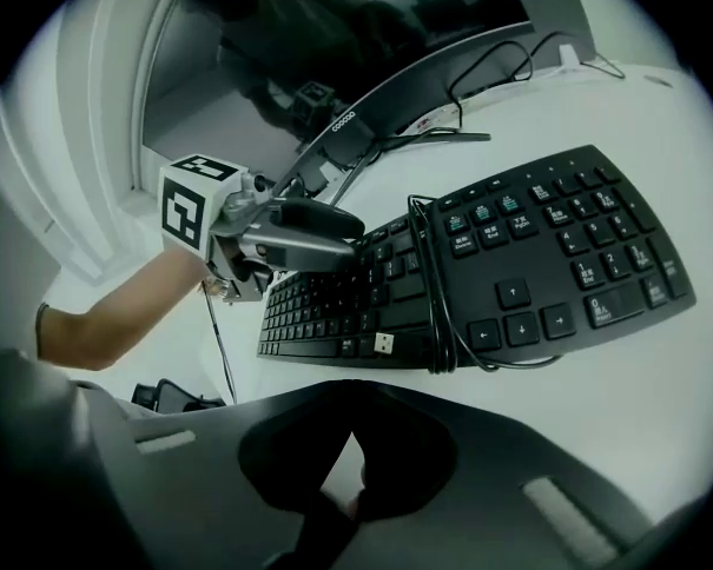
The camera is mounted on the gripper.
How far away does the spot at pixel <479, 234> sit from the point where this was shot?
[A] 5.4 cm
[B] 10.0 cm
[B] 10.0 cm

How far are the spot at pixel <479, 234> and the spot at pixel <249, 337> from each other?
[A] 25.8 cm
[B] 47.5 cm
[B] 47.5 cm

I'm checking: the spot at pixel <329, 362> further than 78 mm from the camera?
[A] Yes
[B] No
[A] Yes

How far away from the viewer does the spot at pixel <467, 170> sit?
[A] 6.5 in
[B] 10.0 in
[A] 6.5 in

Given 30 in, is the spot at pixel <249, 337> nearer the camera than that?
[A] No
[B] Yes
[B] Yes

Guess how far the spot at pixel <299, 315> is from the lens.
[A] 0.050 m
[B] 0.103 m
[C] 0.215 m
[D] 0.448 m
[C] 0.215 m

